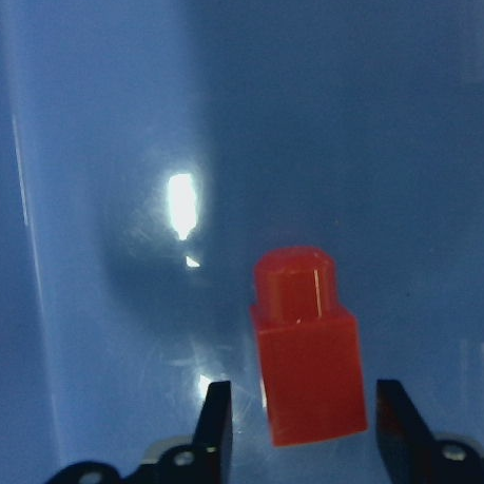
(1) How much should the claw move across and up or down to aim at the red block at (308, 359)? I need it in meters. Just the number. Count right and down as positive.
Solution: +0.002, -0.017
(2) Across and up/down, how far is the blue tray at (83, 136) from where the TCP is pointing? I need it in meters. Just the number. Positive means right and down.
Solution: -0.076, -0.090
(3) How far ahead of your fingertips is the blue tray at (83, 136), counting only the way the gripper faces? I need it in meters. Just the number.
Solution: 0.021
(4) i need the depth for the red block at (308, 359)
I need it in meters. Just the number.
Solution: 0.158
